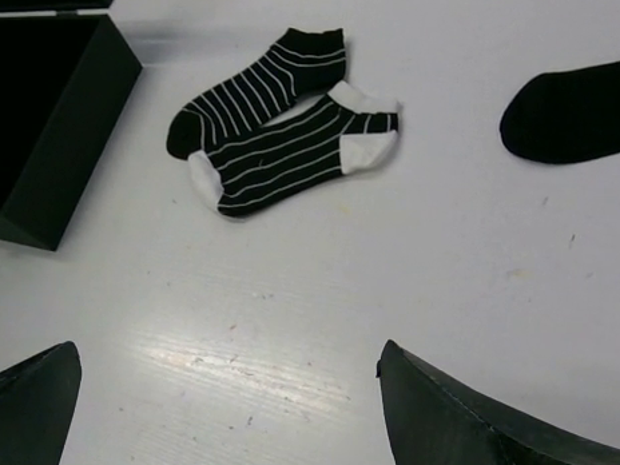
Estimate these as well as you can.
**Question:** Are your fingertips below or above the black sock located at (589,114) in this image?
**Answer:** Below.

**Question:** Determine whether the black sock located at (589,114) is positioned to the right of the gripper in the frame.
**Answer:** Yes.

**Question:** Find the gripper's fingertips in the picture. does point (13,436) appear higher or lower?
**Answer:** Lower.

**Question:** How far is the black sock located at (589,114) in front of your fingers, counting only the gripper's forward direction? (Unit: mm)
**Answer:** Around 282 mm.

